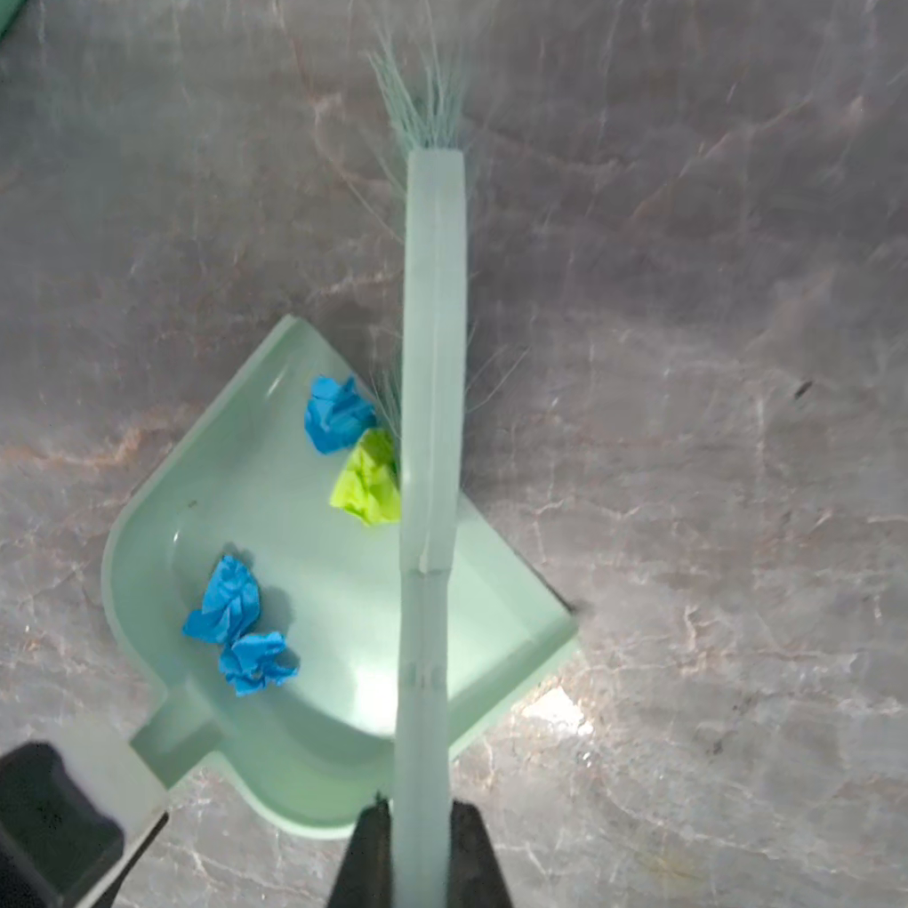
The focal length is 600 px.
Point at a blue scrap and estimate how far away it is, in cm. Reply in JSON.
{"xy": [341, 414], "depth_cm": 21.1}
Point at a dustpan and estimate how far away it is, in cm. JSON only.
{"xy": [235, 495], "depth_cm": 23.8}
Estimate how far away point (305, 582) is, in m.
0.237
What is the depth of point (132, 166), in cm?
22.1
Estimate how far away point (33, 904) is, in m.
0.107
